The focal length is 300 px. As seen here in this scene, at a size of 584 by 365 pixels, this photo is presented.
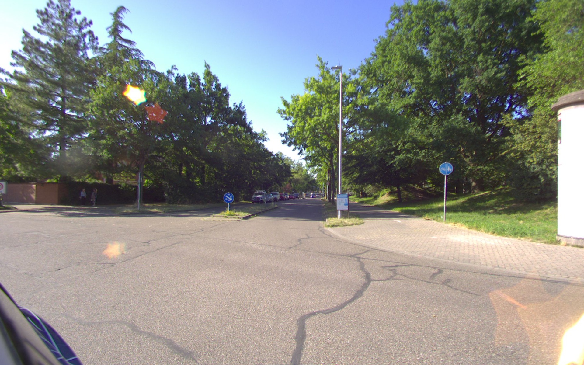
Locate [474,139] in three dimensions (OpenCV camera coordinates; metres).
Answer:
(12.05, -2.66, 19.60)

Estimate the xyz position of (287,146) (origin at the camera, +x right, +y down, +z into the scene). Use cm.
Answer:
(4, -267, 2356)

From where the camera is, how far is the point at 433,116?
2749 centimetres

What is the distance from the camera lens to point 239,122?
3336 centimetres

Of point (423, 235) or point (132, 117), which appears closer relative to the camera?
point (423, 235)

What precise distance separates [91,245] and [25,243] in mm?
1848

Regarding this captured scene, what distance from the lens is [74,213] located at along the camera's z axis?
21.3 metres

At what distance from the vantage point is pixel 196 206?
30704 millimetres

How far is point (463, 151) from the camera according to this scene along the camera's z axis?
23.8 meters

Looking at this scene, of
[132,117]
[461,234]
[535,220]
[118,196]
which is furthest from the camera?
[118,196]

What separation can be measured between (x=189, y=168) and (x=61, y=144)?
38.2 ft

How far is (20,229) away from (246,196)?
120 ft

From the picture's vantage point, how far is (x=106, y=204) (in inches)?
1224

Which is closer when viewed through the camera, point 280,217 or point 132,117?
point 280,217

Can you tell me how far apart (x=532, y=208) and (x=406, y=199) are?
19.7 metres

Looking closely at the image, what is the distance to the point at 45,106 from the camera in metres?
23.5

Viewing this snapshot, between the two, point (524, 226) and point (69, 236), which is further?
point (524, 226)

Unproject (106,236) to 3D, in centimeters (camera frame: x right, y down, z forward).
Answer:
(-590, 174, 990)

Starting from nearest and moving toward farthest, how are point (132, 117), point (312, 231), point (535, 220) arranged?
point (312, 231), point (535, 220), point (132, 117)

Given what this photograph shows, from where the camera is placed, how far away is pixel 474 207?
21196 mm

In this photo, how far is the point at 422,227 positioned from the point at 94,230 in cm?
1361

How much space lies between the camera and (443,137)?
21.5m

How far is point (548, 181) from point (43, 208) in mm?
35835
